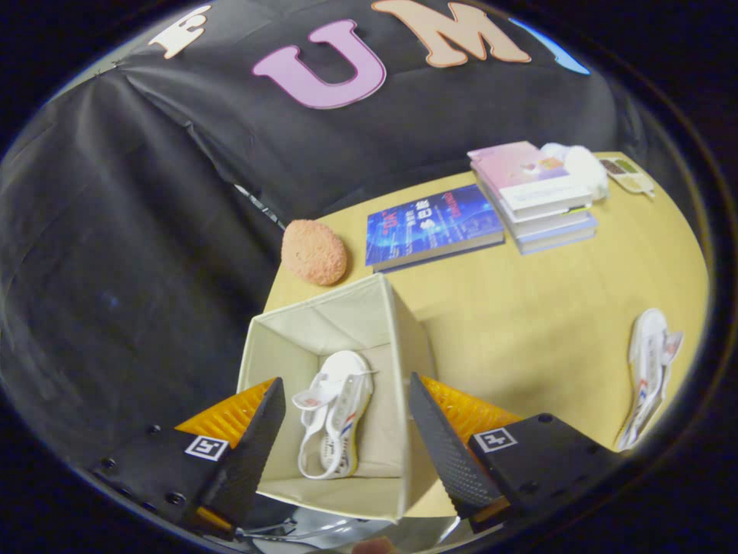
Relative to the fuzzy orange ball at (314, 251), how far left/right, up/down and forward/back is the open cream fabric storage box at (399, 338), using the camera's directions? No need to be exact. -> right 11 centimeters, down 13 centimeters and back 29 centimeters
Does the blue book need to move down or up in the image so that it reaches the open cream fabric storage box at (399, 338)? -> down
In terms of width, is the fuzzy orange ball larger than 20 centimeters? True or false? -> false
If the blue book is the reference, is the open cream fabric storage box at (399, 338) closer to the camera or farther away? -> closer
